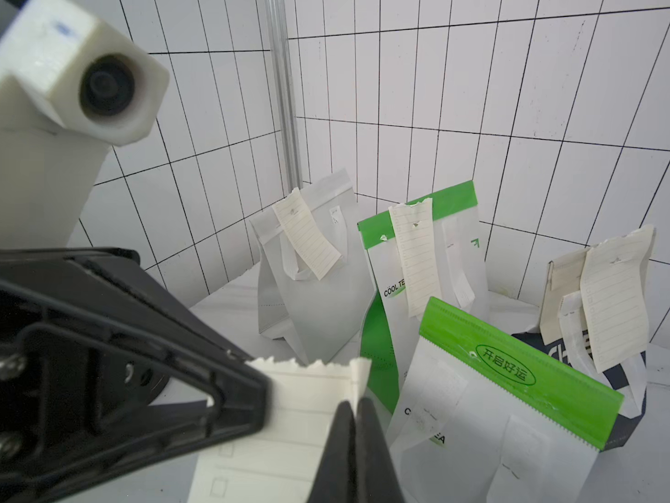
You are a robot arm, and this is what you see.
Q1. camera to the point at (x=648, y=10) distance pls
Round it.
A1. About 36 cm.

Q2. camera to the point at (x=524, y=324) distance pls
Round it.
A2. About 56 cm.

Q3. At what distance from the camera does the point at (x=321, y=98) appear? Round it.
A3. About 73 cm.

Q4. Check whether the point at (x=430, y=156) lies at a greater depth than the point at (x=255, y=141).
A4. No.

